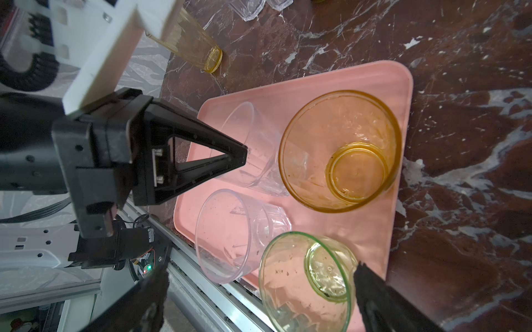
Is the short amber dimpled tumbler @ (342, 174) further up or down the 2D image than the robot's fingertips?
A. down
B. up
B.
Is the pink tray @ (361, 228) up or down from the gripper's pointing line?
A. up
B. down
B.
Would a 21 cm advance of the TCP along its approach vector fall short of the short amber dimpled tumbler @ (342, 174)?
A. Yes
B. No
B.
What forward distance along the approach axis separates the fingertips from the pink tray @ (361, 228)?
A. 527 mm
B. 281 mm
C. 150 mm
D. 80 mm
D.
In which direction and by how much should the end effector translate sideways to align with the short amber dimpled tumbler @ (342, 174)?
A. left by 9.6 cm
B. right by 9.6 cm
B.
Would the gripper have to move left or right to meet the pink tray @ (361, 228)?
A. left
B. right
B.
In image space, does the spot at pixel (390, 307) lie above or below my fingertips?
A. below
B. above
A.
